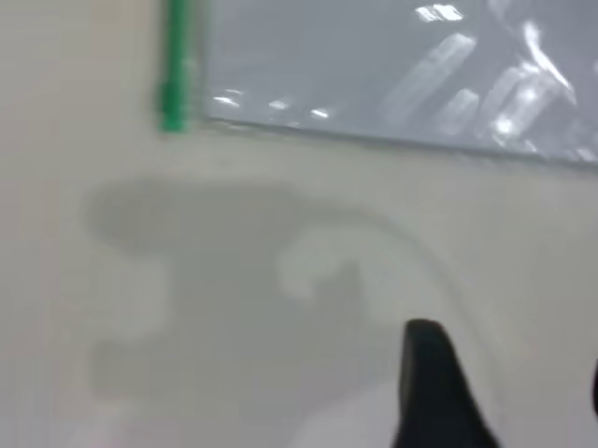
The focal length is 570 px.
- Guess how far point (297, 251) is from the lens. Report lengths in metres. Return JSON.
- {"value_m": 0.270}
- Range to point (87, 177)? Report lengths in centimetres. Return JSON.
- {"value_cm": 24.9}
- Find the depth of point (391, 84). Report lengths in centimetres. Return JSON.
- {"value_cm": 27.4}
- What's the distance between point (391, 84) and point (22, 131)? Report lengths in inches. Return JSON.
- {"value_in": 6.5}
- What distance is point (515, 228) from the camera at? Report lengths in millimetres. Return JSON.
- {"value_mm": 292}
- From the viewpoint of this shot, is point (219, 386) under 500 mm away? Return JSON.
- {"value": true}
